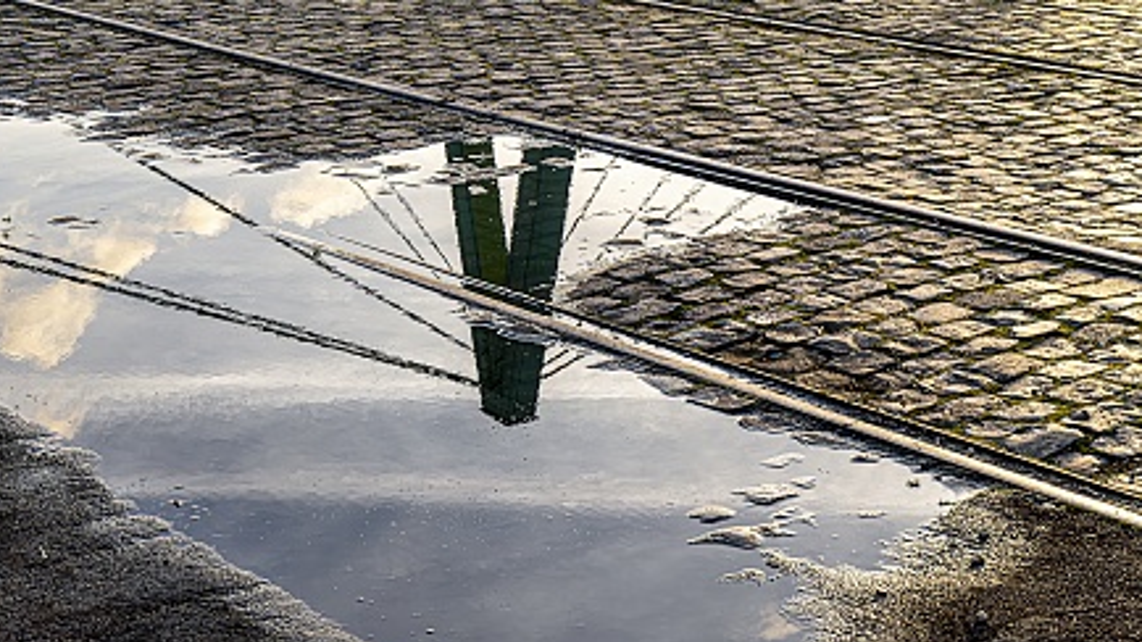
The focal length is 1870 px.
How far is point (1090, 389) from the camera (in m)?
6.453
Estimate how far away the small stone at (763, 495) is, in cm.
577.0
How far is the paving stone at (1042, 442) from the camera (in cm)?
604.7
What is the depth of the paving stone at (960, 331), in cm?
715.2
